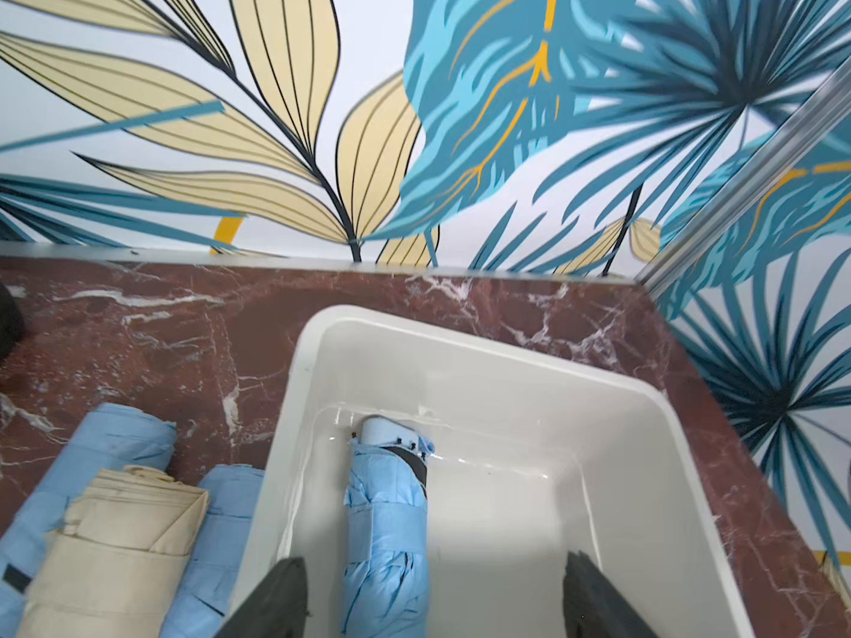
Prompt: is the storage box at (562, 469) closer to the camera than the tan umbrella at (101, 592) or farther? one word please
Response: farther

Prompt: In this image, should the gripper shift left or right to widen the gap between itself and the blue umbrella at (386, 499)?
Response: right

Prompt: Consider the tan umbrella at (101, 592). Is the blue umbrella at (386, 499) to its right or its left in the image?
Response: right

Prompt: in the photo, which way should the gripper shift sideways to get out of the way of the storage box at (562, 469)?
Response: left

